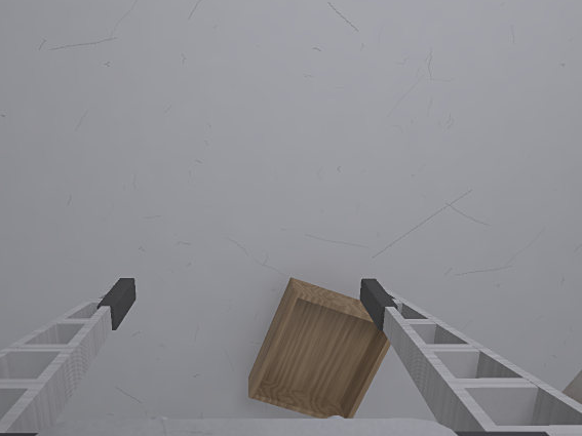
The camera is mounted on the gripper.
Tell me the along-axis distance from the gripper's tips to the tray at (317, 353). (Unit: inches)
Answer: 4.4 inches.
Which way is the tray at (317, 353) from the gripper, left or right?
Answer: Right.
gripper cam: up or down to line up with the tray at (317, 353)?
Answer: Down.
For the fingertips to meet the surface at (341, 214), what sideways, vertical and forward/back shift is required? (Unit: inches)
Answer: Right 2.8 inches, up 0.2 inches, forward 4.5 inches.
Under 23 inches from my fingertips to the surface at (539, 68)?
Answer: Yep.
